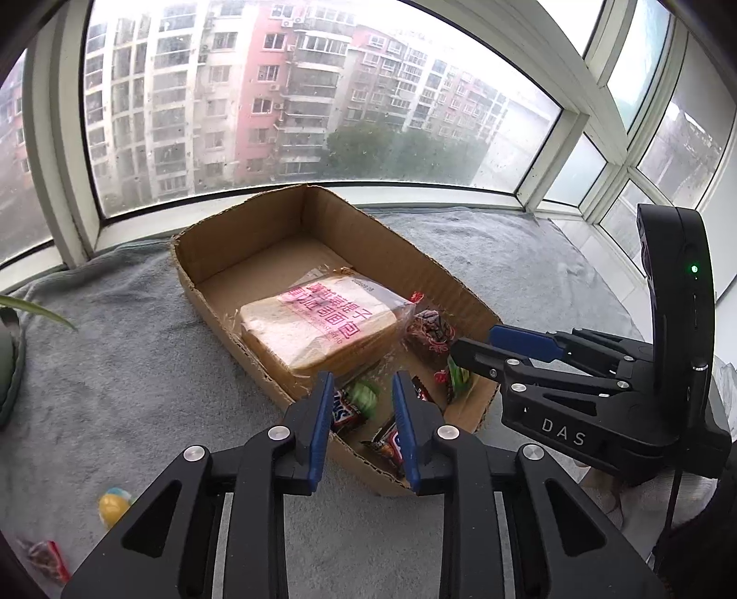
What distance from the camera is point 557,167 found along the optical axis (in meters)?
0.513

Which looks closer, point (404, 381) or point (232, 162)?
point (404, 381)

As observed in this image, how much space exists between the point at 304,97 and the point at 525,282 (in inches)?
16.23

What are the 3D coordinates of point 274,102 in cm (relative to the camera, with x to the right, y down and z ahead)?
(-9.9, -22.7, 24.4)

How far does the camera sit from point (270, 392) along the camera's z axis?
0.553 ft

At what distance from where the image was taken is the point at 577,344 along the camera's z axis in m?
0.141

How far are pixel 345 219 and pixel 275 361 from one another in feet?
0.584

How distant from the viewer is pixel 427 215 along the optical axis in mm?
437

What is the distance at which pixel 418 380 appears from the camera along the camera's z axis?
22.3 cm

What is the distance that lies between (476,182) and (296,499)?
606mm

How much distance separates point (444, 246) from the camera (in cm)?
39.3

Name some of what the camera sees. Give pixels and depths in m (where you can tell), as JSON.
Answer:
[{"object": "pale green packet", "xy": [363, 393], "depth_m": 0.200}, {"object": "red wrapper", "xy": [46, 557]}]

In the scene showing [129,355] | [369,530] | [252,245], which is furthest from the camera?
[252,245]

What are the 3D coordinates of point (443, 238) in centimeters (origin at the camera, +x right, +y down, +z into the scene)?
(12.1, -10.3, 40.8)

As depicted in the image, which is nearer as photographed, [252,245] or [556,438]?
[556,438]

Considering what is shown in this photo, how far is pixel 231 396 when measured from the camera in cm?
18.9

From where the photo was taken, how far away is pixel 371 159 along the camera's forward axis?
37.5cm

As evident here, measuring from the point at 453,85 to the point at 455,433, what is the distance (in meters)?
0.452
